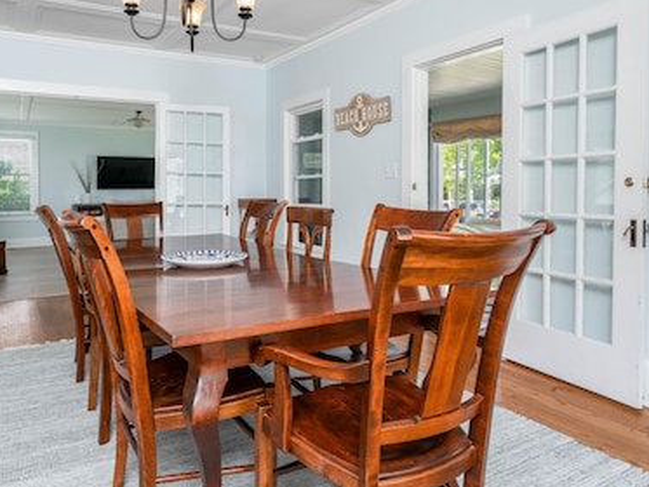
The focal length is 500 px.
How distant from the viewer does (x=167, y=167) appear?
4.97 m

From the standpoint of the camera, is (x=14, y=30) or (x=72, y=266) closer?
(x=72, y=266)

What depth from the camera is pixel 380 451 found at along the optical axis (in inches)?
43.4

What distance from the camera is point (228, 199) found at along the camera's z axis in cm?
541

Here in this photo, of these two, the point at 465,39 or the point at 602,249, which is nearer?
the point at 602,249

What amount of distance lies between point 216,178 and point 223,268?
3472 millimetres

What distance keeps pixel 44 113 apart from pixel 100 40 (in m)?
4.09

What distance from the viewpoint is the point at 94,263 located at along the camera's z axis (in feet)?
4.35

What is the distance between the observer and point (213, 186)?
5342mm

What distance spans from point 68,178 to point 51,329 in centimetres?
634

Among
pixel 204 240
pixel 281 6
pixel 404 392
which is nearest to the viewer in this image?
pixel 404 392

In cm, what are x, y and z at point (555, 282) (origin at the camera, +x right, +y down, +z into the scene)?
(128, 21, 302)

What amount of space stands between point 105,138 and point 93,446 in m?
8.55

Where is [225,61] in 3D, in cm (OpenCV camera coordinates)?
(-111, -200, 526)

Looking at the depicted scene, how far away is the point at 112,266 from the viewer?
1174 mm

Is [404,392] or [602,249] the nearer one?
[404,392]

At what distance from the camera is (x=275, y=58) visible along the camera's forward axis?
531cm

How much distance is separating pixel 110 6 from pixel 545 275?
3.62 metres

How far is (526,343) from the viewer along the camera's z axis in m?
3.14

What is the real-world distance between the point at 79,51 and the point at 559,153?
4.17m

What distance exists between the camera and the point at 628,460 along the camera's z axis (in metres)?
2.12

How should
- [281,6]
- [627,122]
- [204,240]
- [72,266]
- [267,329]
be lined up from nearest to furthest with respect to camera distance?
[267,329], [72,266], [627,122], [204,240], [281,6]

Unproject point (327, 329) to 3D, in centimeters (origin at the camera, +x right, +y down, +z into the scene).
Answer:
(0, 24, 143)
